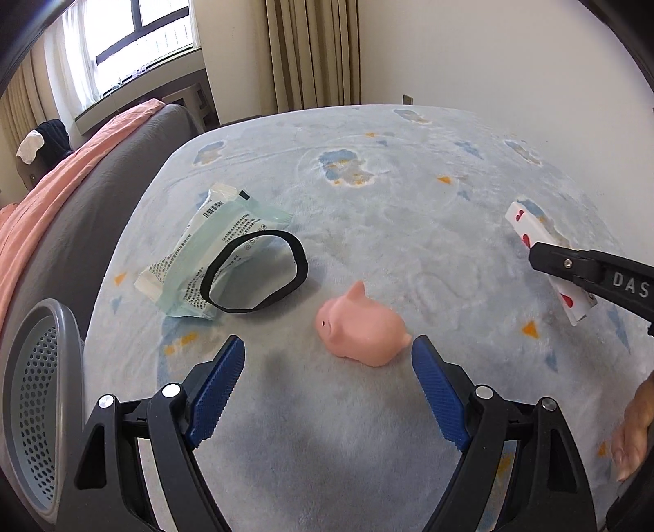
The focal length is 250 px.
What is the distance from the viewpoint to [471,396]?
2.70 inches

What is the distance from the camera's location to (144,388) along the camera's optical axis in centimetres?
12.0

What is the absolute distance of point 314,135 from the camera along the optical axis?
31.0 cm

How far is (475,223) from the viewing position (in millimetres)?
191

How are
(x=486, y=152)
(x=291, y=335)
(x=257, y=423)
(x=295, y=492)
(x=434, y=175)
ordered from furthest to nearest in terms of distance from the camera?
(x=486, y=152) → (x=434, y=175) → (x=291, y=335) → (x=257, y=423) → (x=295, y=492)

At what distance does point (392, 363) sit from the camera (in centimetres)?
12.9

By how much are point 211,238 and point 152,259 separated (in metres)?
0.095

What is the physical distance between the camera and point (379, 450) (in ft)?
0.334

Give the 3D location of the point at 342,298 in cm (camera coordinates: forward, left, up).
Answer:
(12.6, -0.7, -0.9)

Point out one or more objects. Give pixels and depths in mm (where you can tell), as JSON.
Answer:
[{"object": "grey perforated bin", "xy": [36, 405]}, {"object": "light blue patterned blanket", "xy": [408, 196], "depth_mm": 214}, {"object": "pink cover", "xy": [61, 176]}, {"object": "pale green plastic wrapper", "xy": [200, 253], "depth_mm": 143}, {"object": "black elastic band", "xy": [253, 276]}, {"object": "pink toy pig", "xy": [361, 333], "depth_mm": 116}]

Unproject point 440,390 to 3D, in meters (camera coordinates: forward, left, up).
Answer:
(0.082, -0.042, -0.042)

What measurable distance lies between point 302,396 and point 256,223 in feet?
0.381

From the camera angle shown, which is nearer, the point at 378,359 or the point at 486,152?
the point at 378,359

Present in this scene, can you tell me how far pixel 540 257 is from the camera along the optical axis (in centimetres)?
12.2

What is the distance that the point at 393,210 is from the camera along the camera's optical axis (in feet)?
0.663

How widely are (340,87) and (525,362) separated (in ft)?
6.141

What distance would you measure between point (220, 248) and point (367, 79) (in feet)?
5.695

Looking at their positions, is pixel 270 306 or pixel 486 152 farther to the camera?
pixel 486 152
